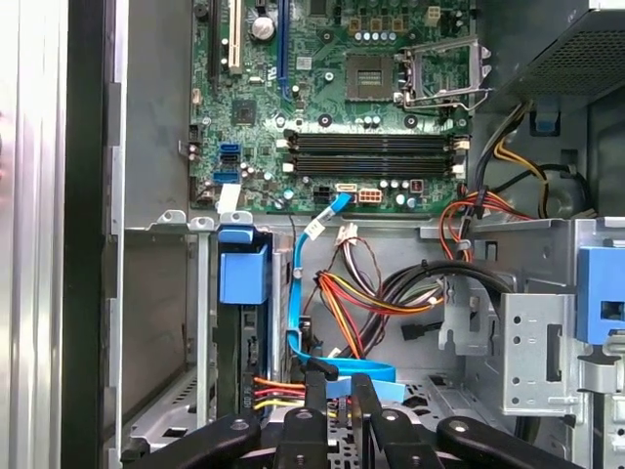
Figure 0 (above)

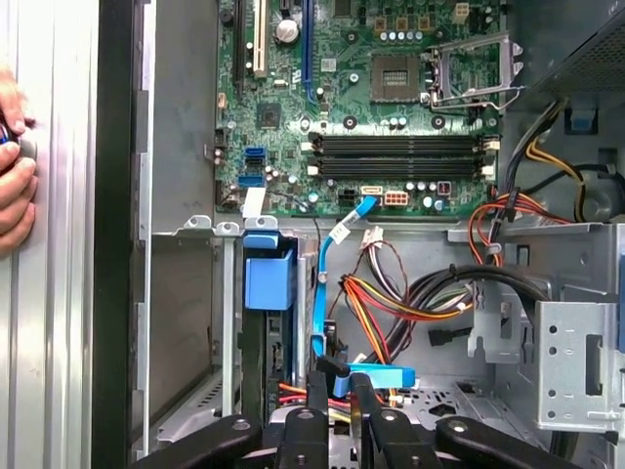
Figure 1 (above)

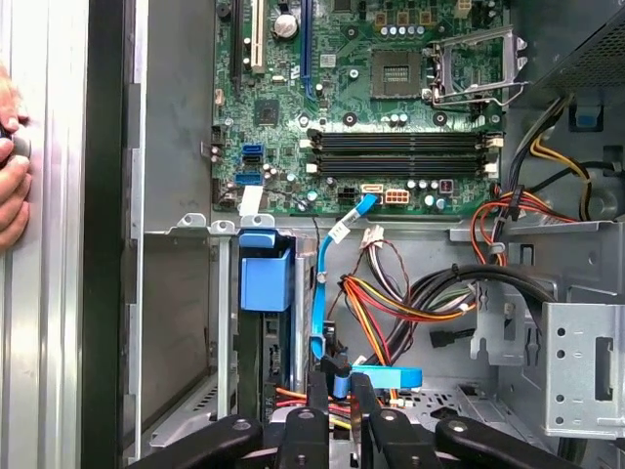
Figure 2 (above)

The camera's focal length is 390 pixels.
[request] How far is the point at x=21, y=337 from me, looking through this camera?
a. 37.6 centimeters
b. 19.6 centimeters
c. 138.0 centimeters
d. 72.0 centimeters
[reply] a.
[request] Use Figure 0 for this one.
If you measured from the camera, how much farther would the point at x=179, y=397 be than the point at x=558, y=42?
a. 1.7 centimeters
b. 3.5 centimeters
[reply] b.
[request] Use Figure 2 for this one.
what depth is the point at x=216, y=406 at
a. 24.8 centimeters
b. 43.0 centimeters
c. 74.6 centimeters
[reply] a.
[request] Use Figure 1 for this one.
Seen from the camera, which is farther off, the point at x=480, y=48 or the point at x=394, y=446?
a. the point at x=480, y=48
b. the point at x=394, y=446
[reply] a.
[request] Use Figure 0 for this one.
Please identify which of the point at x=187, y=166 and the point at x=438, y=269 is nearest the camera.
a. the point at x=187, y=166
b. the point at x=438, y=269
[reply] b.
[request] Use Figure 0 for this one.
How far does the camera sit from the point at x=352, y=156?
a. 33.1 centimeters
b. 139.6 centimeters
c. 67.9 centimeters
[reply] a.
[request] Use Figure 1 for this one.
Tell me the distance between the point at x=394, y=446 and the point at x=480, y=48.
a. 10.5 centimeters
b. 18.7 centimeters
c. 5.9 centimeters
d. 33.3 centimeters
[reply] d.
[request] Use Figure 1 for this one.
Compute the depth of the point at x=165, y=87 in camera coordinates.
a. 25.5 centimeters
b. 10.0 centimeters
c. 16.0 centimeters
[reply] a.
